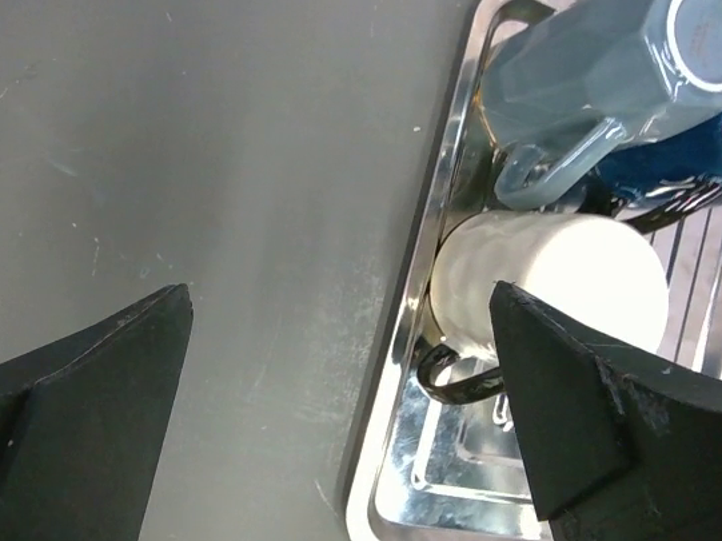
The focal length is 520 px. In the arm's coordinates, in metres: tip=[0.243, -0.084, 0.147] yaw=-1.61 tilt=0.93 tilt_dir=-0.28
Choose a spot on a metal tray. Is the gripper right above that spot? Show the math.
Metal tray: pixel (439, 482)
Going straight down, the gripper lands at: (264, 271)
Gap right in the image ~ 0.106 m
Gap up in the image ~ -0.129 m
Image right, in the arm's axes = (cos(yaw), sin(yaw)) = (cos(-1.61), sin(-1.61)) = (-0.039, -0.999)
Image up, in the arm's axes = (-sin(yaw), cos(yaw)) = (0.999, -0.039)
Move = gap right * image right + gap up * image up = 0.106 * (-0.039, -0.999) + (-0.129) * (0.999, -0.039) = (-0.133, -0.101) m
New position = tip + move = (0.243, -0.084) + (-0.133, -0.101) = (0.110, -0.185) m
Distance to move = sqrt((-0.133)**2 + (-0.101)**2) = 0.167 m
Lined up (within 0.02 m)? 0.167 >= 0.02, so no
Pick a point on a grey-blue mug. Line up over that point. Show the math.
Grey-blue mug: pixel (641, 62)
Going straight down, the gripper lands at: (264, 271)
Gap right in the image ~ 0.138 m
Gap up in the image ~ 0.088 m
Image right, in the arm's axes = (cos(yaw), sin(yaw)) = (cos(-1.61), sin(-1.61)) = (-0.039, -0.999)
Image up, in the arm's axes = (-sin(yaw), cos(yaw)) = (0.999, -0.039)
Move = gap right * image right + gap up * image up = 0.138 * (-0.039, -0.999) + 0.088 * (0.999, -0.039) = (0.083, -0.141) m
New position = tip + move = (0.243, -0.084) + (0.083, -0.141) = (0.326, -0.225) m
Distance to move = sqrt(0.083**2 + (-0.141)**2) = 0.164 m
Already lined up (within 0.02 m)? 0.164 >= 0.02, so no
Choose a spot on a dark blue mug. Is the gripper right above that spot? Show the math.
Dark blue mug: pixel (703, 166)
Going straight down, the gripper lands at: (264, 271)
Gap right in the image ~ 0.216 m
Gap up in the image ~ 0.054 m
Image right, in the arm's axes = (cos(yaw), sin(yaw)) = (cos(-1.61), sin(-1.61)) = (-0.039, -0.999)
Image up, in the arm's axes = (-sin(yaw), cos(yaw)) = (0.999, -0.039)
Move = gap right * image right + gap up * image up = 0.216 * (-0.039, -0.999) + 0.054 * (0.999, -0.039) = (0.046, -0.218) m
New position = tip + move = (0.243, -0.084) + (0.046, -0.218) = (0.289, -0.302) m
Distance to move = sqrt(0.046**2 + (-0.218)**2) = 0.223 m
Lined up (within 0.02 m)? 0.223 >= 0.02, so no
